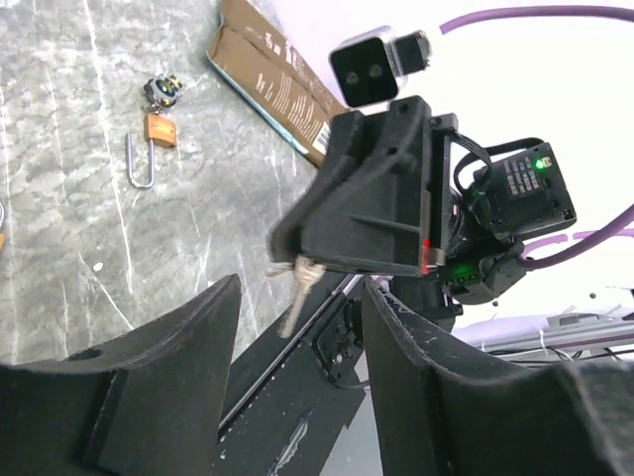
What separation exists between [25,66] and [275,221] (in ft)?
0.93

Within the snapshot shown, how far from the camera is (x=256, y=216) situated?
0.46 meters

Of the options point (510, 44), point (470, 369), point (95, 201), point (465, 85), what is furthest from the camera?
point (465, 85)

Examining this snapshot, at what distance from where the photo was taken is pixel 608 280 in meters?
0.37

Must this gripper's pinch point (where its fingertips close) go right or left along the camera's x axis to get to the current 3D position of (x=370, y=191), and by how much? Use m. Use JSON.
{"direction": "right", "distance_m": 0.035}

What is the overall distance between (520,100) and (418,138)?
509 mm

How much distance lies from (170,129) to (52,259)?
0.17 m

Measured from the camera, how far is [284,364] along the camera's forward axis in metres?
0.42

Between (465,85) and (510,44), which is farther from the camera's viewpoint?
(465,85)

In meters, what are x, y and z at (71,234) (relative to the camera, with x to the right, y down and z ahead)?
(-0.182, -0.004, 0.287)

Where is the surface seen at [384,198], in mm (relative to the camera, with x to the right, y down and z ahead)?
(38, -23, 213)

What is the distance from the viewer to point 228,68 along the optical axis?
1.566 feet

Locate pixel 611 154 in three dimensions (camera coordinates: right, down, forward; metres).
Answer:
(0.456, -0.133, 0.590)

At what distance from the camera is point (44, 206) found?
0.28 metres

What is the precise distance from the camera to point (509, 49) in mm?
598

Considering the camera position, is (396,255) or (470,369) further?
(396,255)

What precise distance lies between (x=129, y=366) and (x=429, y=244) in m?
0.18

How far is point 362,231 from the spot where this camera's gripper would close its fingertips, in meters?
0.06

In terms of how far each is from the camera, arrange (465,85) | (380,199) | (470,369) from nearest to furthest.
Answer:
(470,369) < (380,199) < (465,85)

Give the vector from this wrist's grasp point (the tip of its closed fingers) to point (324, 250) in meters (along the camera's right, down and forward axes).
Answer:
(0.010, -0.013, 0.024)

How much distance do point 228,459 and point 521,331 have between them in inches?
24.26

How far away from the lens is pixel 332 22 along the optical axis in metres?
0.69

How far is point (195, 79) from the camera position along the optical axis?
454 mm

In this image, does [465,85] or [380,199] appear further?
[465,85]

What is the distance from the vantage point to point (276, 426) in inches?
15.03

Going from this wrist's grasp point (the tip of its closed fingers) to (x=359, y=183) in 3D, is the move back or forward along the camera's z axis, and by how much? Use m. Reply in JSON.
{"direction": "forward", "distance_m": 0.041}

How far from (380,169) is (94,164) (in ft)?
0.82
